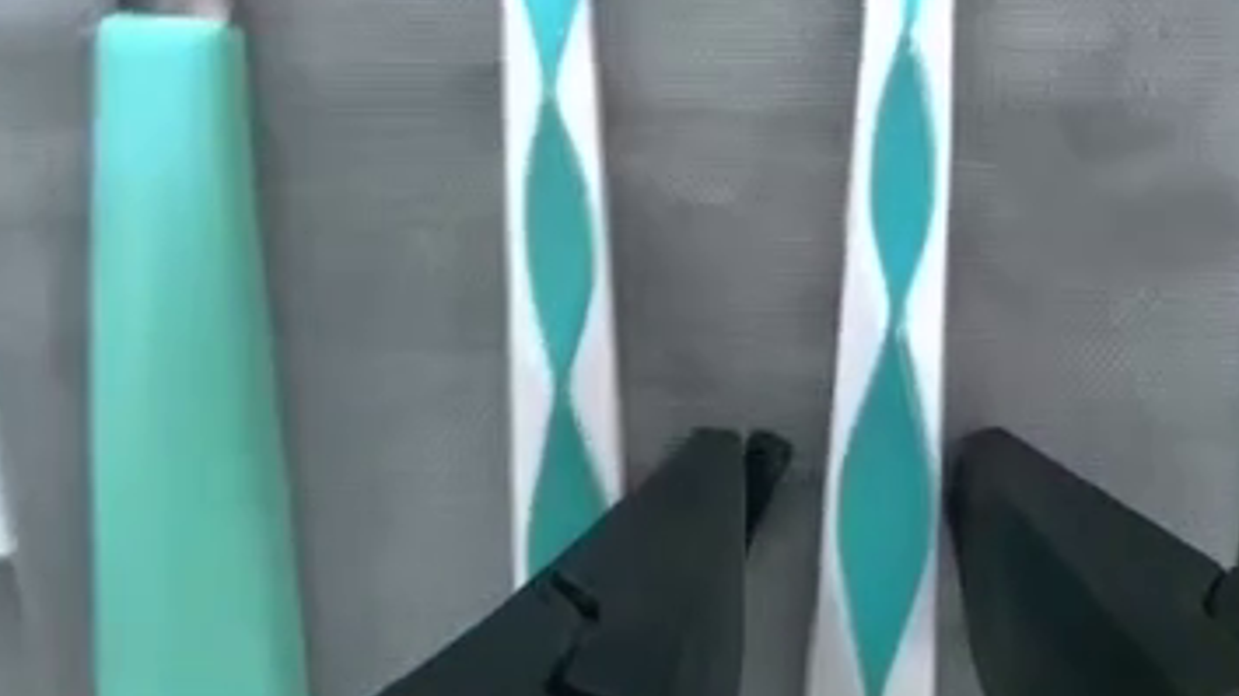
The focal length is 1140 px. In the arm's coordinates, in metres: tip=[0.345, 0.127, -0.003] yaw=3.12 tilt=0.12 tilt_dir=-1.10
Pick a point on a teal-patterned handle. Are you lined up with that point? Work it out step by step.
Teal-patterned handle: pixel (880, 302)
Spot straight below the gripper: (876, 497)
Gap right in the picture ≈ 0.001 m
Gap up in the picture ≈ 0.020 m
Picture right, in the arm's axes = (cos(yaw), sin(yaw)) = (cos(3.12), sin(3.12)) = (-1.000, 0.022)
Picture up, in the arm's axes = (-sin(yaw), cos(yaw)) = (-0.022, -1.000)
Move = gap right * picture right + gap up * picture up = 0.001 * (-1.000, 0.022) + 0.020 * (-0.022, -1.000) = (-0.001, -0.020) m
Target = tip + move = (0.345, 0.127) + (-0.001, -0.020) = (0.344, 0.107) m
Length of the move = sqrt((-0.001)^2 + (-0.020)^2) = 0.02002 m
Lined up (within 0.02 m)? 0.02002 >= 0.02, so no
